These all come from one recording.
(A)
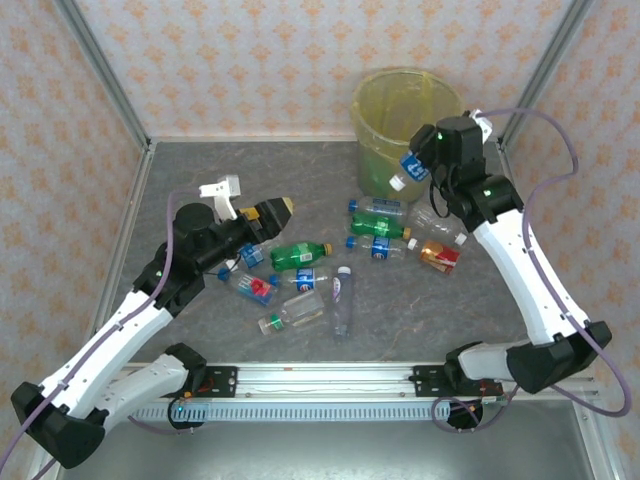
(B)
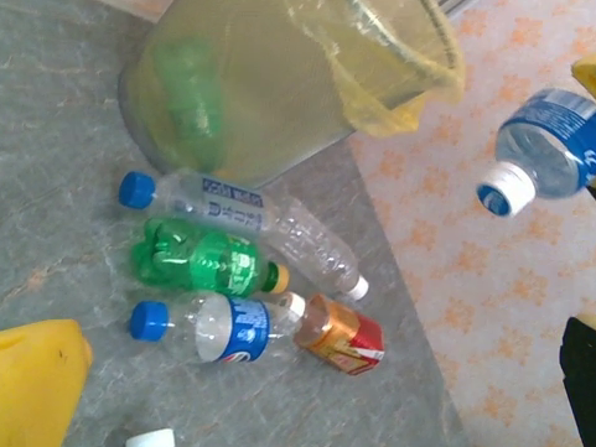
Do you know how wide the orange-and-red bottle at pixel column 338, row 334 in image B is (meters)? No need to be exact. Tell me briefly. roughly 0.06 meters
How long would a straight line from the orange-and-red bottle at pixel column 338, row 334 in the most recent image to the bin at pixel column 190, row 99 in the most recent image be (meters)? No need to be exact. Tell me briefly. Best guess: 0.28 meters.
